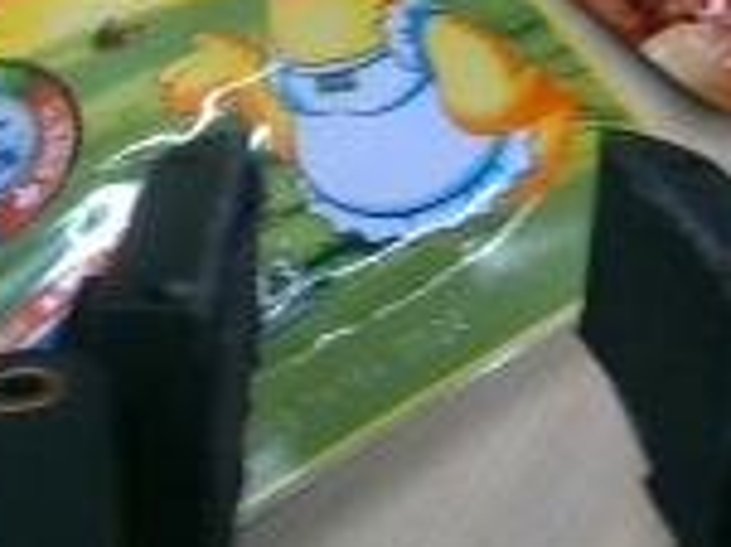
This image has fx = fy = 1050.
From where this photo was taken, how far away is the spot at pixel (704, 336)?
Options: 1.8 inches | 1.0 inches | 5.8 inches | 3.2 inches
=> 3.2 inches
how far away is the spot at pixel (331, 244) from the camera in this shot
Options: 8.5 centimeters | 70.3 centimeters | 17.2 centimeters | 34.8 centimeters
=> 17.2 centimeters
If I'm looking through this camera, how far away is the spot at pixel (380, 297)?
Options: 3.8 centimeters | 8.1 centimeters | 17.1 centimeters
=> 17.1 centimeters
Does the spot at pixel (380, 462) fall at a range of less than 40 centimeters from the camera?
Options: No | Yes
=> Yes
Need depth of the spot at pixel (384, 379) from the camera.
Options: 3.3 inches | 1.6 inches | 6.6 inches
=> 6.6 inches
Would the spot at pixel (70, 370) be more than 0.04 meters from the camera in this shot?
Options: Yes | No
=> Yes
